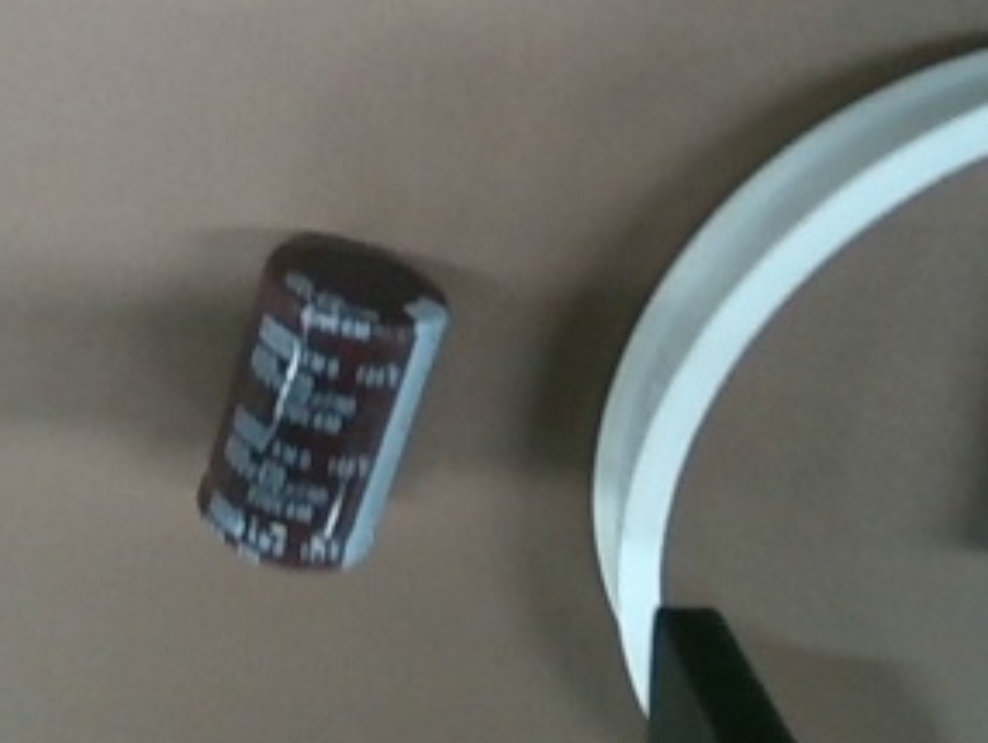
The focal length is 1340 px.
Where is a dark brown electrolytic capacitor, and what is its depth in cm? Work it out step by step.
Position in the image: (347, 330)
Edge pixels: (267, 560), (370, 252)
Apparent span = √((370 - 267)² + (560 - 252)²) = 325 px
Real span ≈ 5.1 cm
Depth = focal length × real span / apparent span = 1340 × 5.1 / 325 = 21.0 cm
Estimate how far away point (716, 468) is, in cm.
23.9
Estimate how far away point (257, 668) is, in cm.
25.4
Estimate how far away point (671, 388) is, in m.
0.21
